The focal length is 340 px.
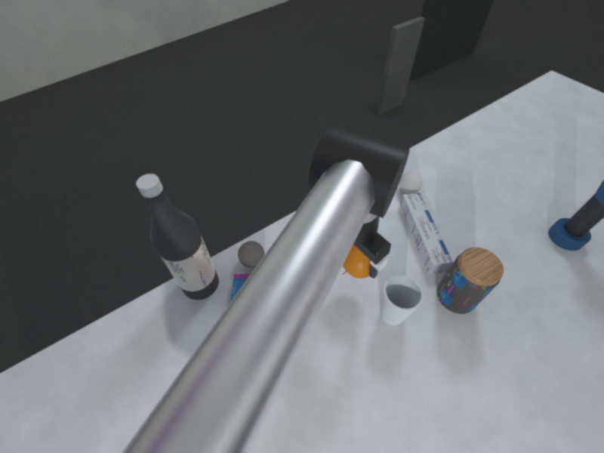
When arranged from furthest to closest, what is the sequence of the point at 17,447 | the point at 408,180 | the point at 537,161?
the point at 537,161 > the point at 408,180 > the point at 17,447

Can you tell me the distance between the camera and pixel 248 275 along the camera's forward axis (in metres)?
0.685

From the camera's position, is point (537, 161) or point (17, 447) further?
point (537, 161)

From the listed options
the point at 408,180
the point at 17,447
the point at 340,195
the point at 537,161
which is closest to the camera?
the point at 340,195

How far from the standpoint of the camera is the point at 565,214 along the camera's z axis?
0.813 meters

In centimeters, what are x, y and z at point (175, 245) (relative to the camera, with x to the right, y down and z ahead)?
(-20.1, 3.1, 53.4)

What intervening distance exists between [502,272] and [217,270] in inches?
21.44

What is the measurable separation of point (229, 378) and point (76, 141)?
2.338 meters

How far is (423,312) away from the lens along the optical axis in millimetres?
664

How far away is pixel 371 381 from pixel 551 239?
53.6 cm

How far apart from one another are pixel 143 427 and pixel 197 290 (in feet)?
1.538

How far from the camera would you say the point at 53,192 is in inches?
70.05

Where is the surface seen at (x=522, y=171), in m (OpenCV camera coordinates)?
(0.594, -0.150, 0.905)

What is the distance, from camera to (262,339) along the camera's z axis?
8.77 inches

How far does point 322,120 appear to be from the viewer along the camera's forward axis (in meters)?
2.146

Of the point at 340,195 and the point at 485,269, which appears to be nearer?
the point at 340,195

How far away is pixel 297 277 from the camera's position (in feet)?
0.844

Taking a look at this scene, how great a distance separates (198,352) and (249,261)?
467 mm

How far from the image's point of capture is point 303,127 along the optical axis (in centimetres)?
210.4

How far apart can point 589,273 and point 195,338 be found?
0.824 meters

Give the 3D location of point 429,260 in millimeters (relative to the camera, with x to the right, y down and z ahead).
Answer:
(267, 72, 700)

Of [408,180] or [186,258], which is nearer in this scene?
[186,258]

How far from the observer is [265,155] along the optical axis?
1.943 m
